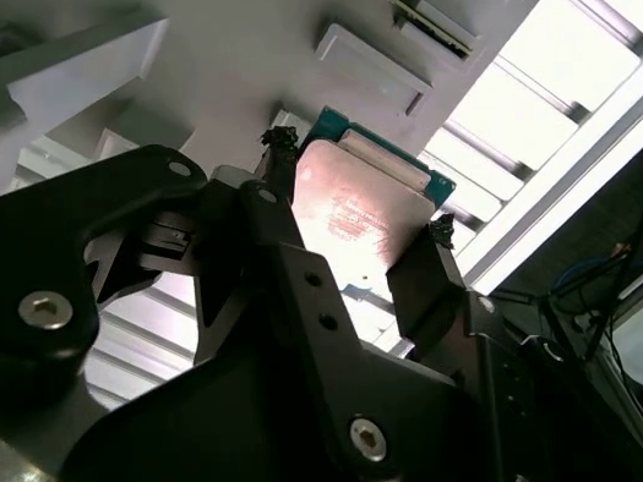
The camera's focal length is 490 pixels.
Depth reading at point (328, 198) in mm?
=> 139 millimetres.
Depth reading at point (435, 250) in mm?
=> 138 millimetres.
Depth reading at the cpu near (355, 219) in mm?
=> 143 millimetres.
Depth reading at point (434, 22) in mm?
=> 202 millimetres.
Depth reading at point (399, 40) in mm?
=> 229 millimetres.
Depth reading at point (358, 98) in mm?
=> 243 millimetres.
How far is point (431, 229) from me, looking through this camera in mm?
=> 144 millimetres.
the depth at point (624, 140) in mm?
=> 256 millimetres.
